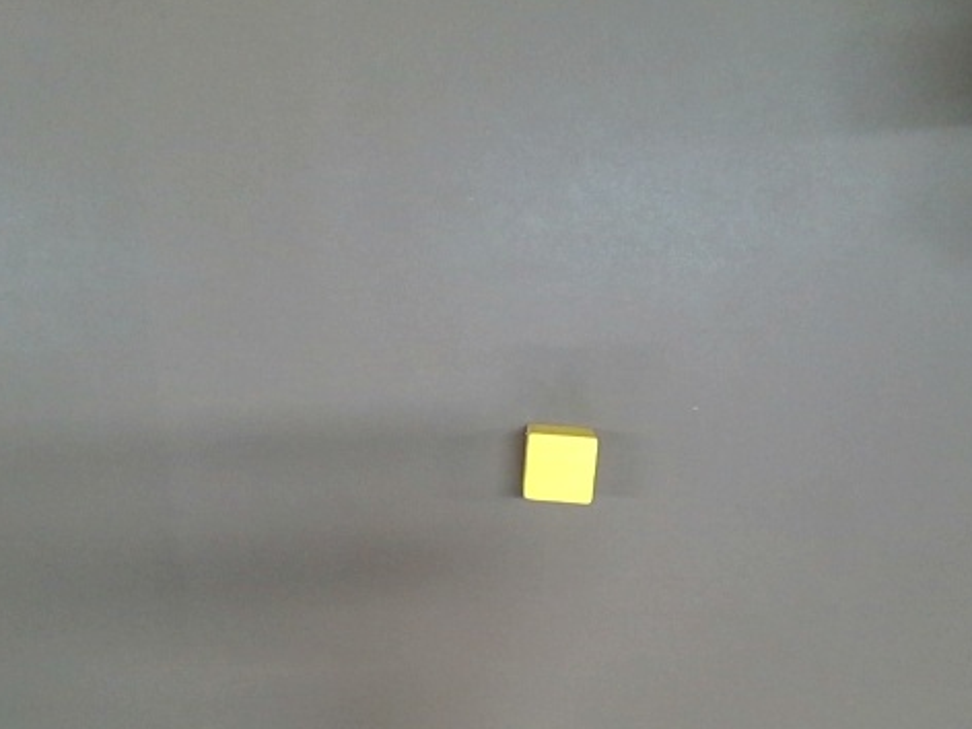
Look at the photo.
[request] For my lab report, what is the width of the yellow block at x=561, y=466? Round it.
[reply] Looks like 5 centimeters.
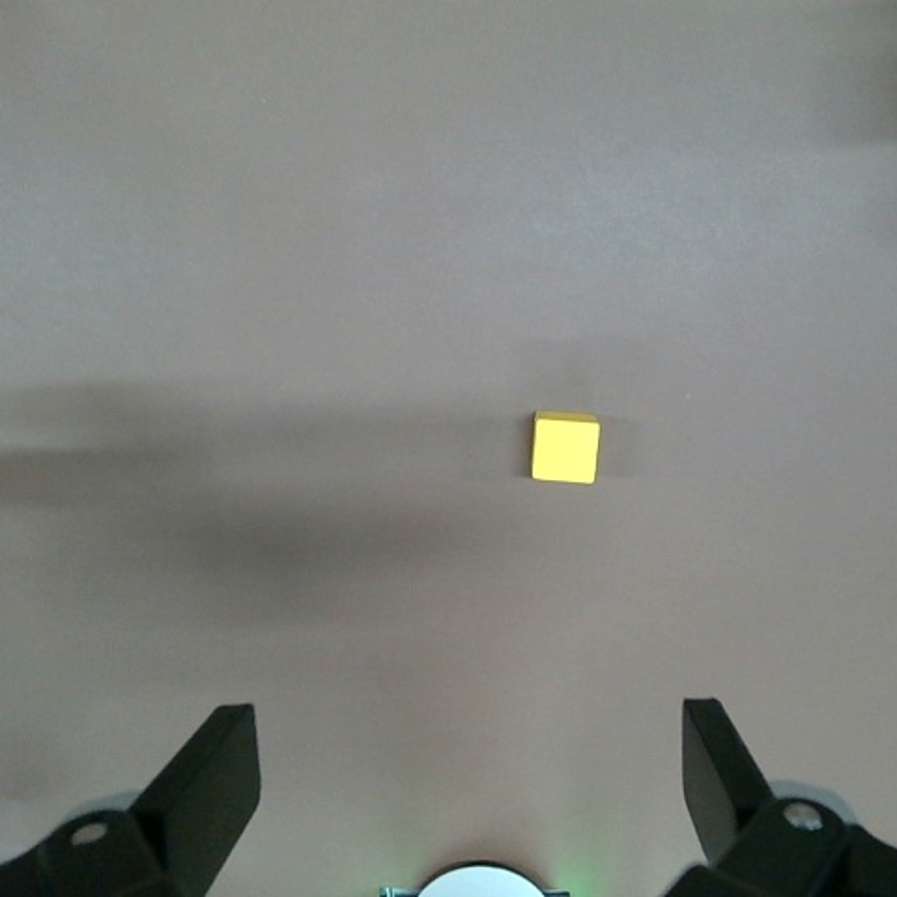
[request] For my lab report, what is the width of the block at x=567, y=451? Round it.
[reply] Looks like 5 centimeters.
